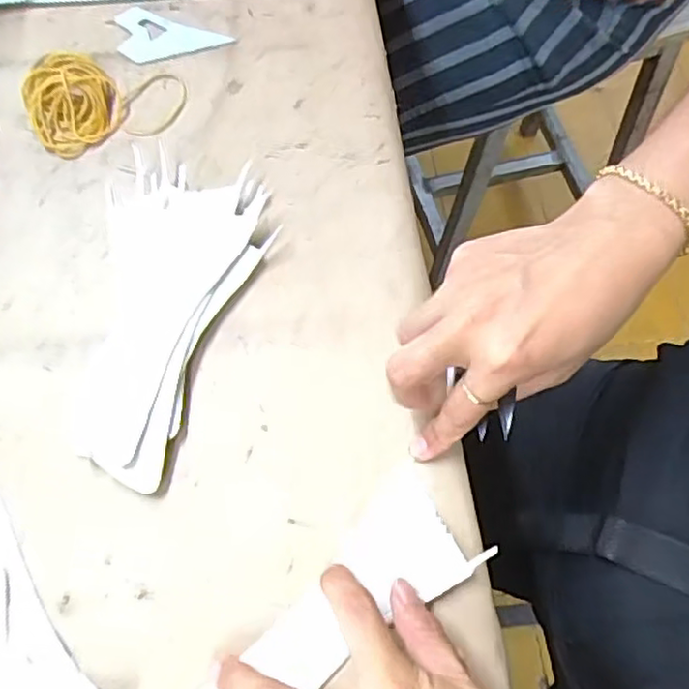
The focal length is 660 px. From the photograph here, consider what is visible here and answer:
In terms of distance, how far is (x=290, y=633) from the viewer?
0.317m

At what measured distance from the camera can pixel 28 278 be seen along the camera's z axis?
39.1cm

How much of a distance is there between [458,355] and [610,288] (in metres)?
0.074

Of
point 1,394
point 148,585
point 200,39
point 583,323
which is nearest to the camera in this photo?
point 583,323

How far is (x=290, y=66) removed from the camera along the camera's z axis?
0.459m

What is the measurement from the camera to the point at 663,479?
362 millimetres

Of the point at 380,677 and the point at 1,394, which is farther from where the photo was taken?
the point at 1,394

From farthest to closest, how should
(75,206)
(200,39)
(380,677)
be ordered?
(200,39)
(75,206)
(380,677)

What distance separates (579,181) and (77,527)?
3.803ft

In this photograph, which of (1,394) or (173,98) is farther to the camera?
(173,98)

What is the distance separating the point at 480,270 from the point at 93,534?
234 millimetres

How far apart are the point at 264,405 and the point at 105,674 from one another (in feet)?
0.486

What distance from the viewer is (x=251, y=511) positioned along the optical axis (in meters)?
0.342

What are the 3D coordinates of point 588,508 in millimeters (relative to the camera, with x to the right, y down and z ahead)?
(142, 95, 385)

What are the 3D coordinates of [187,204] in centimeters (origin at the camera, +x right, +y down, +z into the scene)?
(-9.4, -8.4, 39.5)

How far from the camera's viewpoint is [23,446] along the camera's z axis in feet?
1.153

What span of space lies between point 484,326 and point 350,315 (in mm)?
103

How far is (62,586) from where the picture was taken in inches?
12.77

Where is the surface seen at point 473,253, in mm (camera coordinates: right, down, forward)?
(63, -45, 323)

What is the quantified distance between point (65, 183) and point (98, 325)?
108 millimetres

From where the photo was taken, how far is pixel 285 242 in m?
0.403

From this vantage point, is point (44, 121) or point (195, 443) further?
point (44, 121)

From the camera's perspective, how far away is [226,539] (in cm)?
33.7
